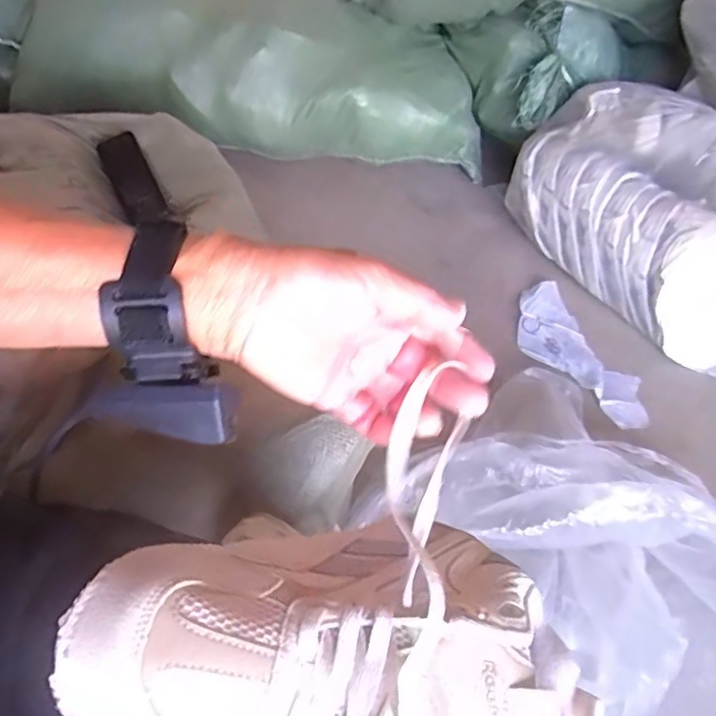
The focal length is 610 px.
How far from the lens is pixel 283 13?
1.200m

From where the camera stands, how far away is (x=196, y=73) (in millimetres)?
1159

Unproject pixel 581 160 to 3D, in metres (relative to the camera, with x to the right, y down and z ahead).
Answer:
(0.370, -0.327, 1.012)

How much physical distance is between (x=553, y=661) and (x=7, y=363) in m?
0.616

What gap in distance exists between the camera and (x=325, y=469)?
1.978ft

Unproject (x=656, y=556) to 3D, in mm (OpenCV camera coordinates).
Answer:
(314, 209, 645)

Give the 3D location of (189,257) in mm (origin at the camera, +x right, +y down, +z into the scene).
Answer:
(-75, -44, 271)

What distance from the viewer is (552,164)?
102.5 centimetres

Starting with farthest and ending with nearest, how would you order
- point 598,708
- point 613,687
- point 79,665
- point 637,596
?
point 637,596 > point 613,687 > point 598,708 > point 79,665

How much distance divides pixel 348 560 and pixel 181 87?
1.101 metres

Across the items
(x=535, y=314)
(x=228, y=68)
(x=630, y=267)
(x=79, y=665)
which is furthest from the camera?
(x=228, y=68)

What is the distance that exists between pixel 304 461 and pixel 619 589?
0.344 metres

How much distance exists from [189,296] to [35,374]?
0.490 meters

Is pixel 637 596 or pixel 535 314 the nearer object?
pixel 637 596

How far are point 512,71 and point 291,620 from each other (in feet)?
3.762

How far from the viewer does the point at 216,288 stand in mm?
274

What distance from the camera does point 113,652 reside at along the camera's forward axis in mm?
234

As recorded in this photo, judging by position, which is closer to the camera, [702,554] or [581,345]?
[702,554]

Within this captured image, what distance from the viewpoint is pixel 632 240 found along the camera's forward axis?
0.923 m

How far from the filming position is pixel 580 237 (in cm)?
100.1

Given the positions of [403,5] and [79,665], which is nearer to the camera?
[79,665]

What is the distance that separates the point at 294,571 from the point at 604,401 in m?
0.709

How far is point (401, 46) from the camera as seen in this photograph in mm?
1240
